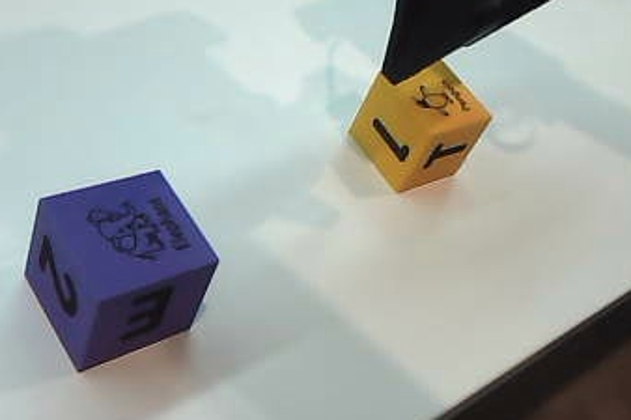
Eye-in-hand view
Q: Not the length, the width: how wide is the yellow block @ (415, 127) (millimeters)? Just the number.
A: 67
